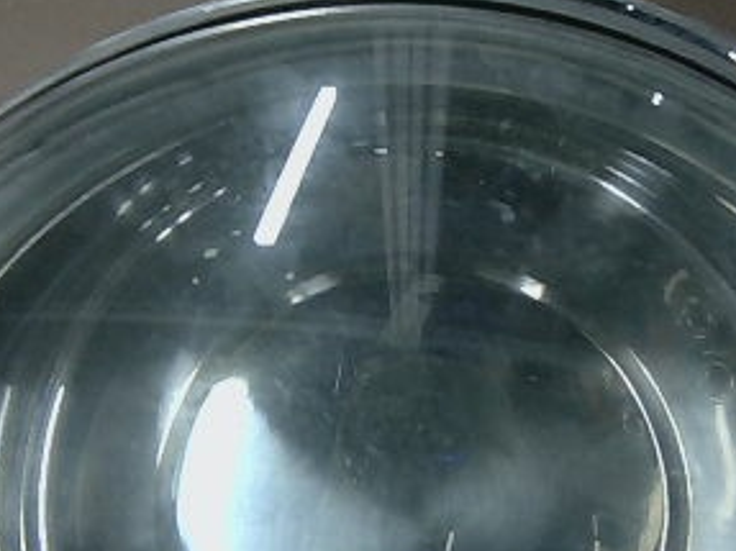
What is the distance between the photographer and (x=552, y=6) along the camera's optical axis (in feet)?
0.642

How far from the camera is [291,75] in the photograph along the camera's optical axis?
20.5cm

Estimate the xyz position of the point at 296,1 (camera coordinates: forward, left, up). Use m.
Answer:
(0.196, 0.012, 0.045)

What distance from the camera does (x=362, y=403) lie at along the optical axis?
0.248m

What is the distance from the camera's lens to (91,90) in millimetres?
202

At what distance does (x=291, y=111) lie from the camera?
211 millimetres

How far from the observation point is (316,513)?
0.254m

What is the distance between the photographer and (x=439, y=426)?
24.9 cm

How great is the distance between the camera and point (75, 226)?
8.58 inches

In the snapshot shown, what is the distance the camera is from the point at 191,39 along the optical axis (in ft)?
0.648
